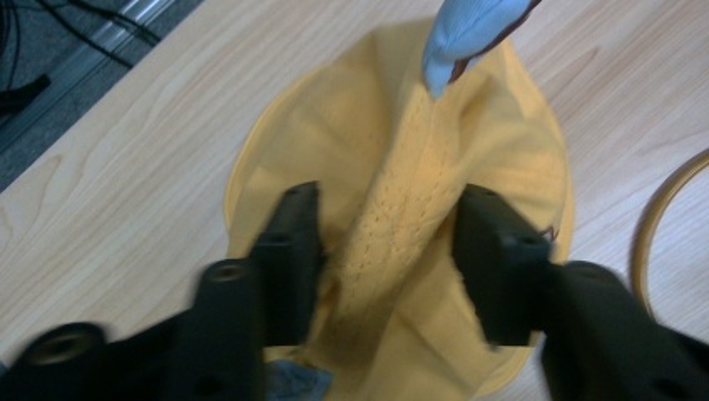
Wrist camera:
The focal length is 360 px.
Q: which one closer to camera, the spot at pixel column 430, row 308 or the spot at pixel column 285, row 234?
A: spot at pixel column 285, row 234
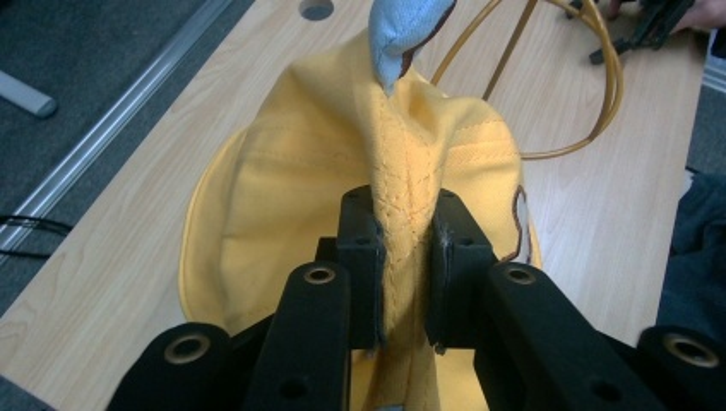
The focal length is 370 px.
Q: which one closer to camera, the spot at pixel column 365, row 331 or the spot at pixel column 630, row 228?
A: spot at pixel column 365, row 331
